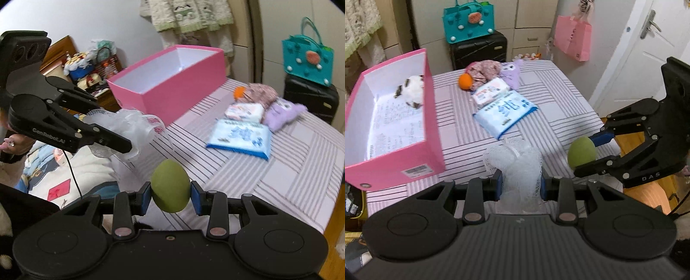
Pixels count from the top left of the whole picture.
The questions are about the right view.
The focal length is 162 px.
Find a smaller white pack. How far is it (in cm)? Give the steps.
Location: (490, 91)
Opposite edges: (474, 101), (505, 82)
Apparent span = √((505 − 474)² + (101 − 82)²) = 36 px
True span ≈ 8.4 cm
Depth = focal length × true span / apparent span = 162 × 8.4 / 36 = 37.8 cm
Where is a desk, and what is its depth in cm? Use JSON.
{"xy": [560, 90], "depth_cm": 43.5}
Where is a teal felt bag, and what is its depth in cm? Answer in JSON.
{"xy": [469, 21], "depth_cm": 69.3}
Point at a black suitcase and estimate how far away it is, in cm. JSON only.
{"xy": [478, 51], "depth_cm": 85.4}
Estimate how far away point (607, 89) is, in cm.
99.1
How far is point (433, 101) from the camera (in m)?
0.322
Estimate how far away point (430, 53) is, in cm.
88.8
